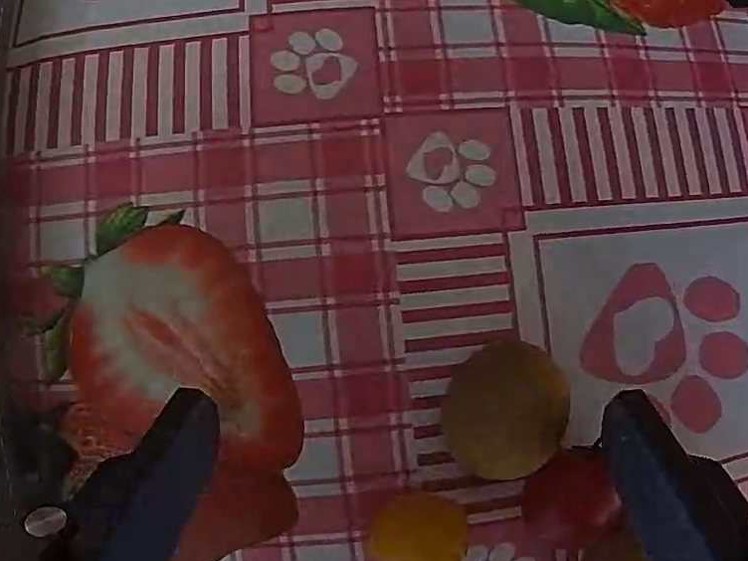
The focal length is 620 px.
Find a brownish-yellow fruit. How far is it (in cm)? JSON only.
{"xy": [504, 409], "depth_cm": 11.3}
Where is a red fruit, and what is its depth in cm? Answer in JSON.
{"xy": [571, 508], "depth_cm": 11.3}
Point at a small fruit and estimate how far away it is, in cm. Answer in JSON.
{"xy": [422, 530], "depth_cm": 11.2}
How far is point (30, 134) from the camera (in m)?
0.128
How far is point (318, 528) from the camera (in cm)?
12.2
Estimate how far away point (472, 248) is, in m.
0.135
